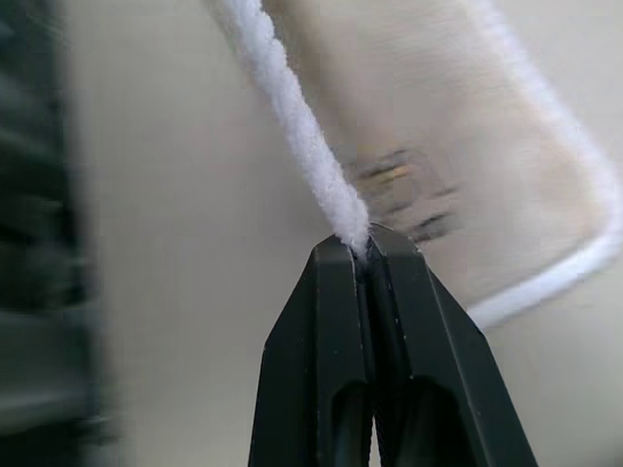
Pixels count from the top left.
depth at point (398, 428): 6.3 centimetres
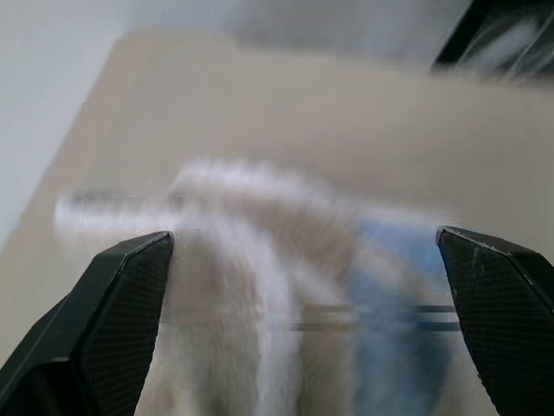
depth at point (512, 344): 7.3 centimetres
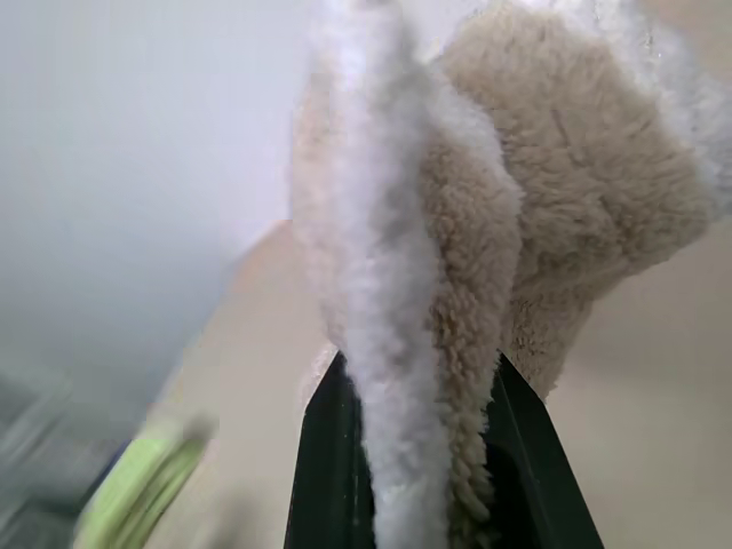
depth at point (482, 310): 6.3 centimetres
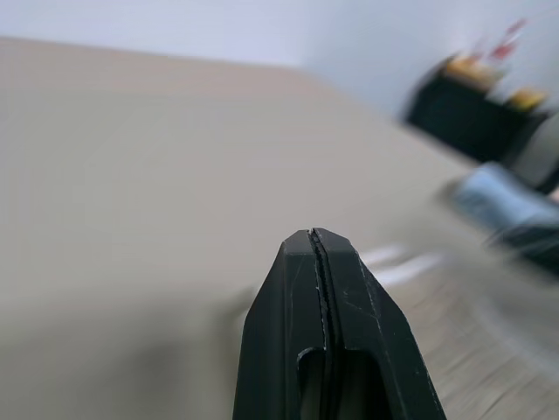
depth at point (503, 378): 22.4 centimetres
